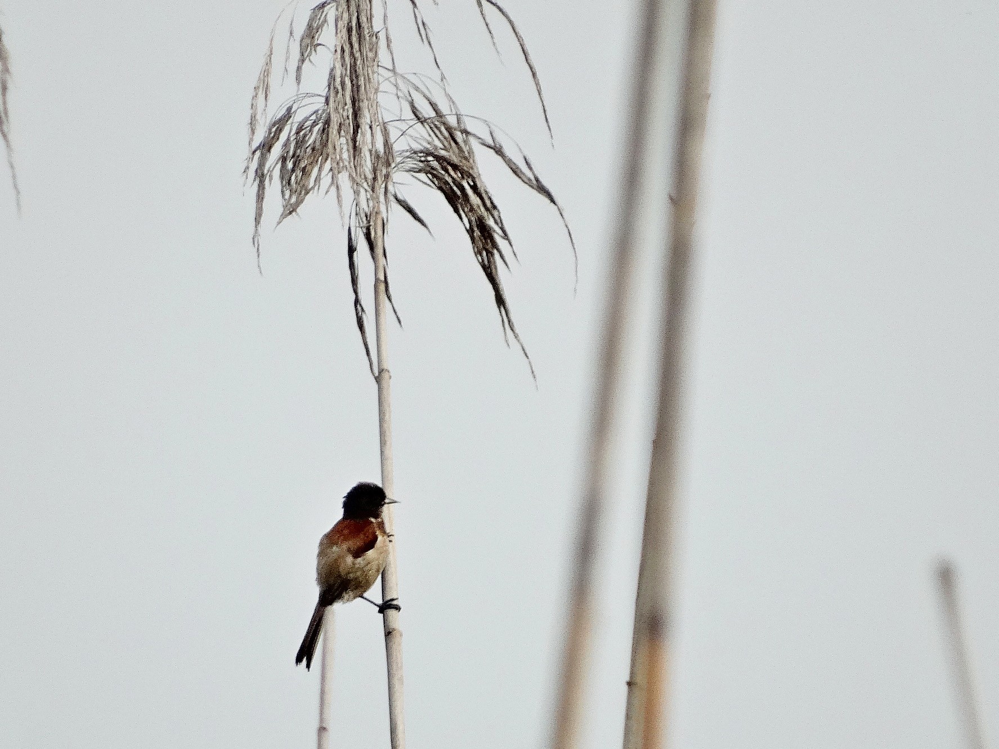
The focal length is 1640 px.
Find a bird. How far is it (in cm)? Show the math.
Location: (349, 559)
Endpoints: (307, 669), (377, 485)
Size in the image = √((377 − 307)² + (669 − 485)²) = 197 px
Actual size ≈ 10.2 cm
Distance from the camera = focal length × actual size / size in the image = 1640 × 10.2 / 197 = 84.9 cm
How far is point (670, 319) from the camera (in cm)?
39.6
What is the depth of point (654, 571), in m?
0.395
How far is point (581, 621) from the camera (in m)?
0.383
